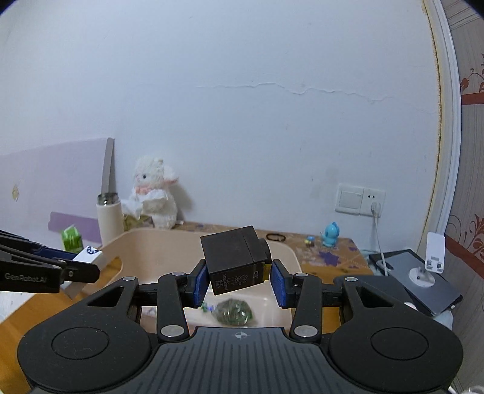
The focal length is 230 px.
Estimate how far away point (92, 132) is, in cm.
72.1
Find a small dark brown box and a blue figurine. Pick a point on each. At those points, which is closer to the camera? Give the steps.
Small dark brown box: pixel (236, 256), depth ≈ 13.1 cm
Blue figurine: pixel (331, 232), depth ≈ 61.7 cm
Compare the depths: 13.1 < 61.7
Closer to the camera: small dark brown box
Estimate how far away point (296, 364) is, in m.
0.044
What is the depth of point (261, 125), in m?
0.641
